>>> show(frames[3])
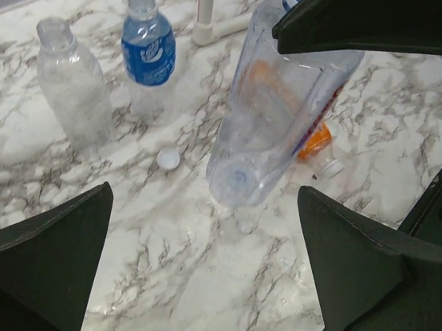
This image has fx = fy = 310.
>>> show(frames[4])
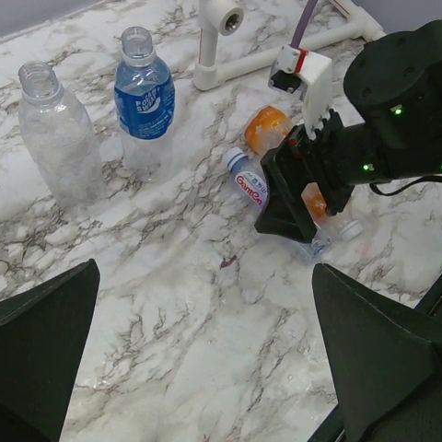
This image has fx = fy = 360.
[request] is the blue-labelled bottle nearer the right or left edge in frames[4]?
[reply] Left.
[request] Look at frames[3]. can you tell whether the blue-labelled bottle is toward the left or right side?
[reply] Left.
